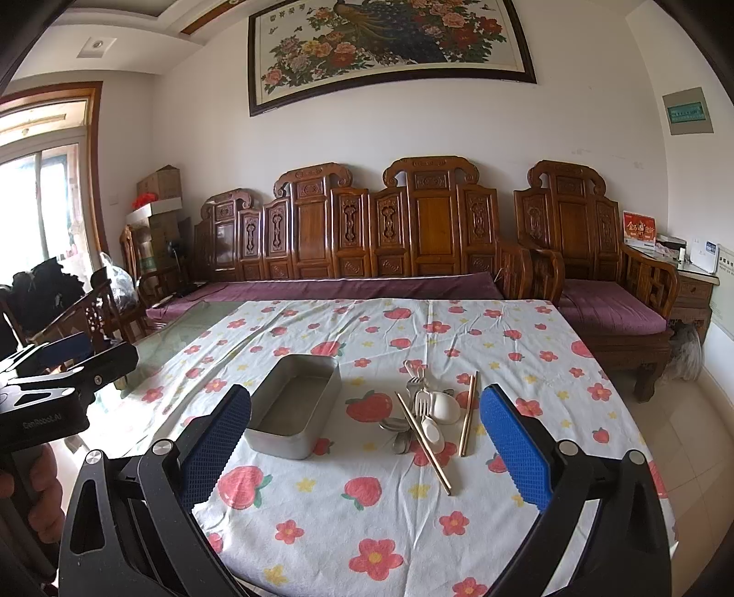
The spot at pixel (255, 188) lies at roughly 168 cm from the camera.
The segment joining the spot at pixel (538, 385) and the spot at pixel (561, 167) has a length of 136 cm.
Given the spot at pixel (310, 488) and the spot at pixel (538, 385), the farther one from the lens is the spot at pixel (538, 385).
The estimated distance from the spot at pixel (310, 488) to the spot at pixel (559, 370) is 50 cm.
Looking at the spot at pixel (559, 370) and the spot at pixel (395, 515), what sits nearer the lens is the spot at pixel (395, 515).
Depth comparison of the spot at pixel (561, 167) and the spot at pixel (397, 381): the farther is the spot at pixel (561, 167).
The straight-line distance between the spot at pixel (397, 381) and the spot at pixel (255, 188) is 169 cm.
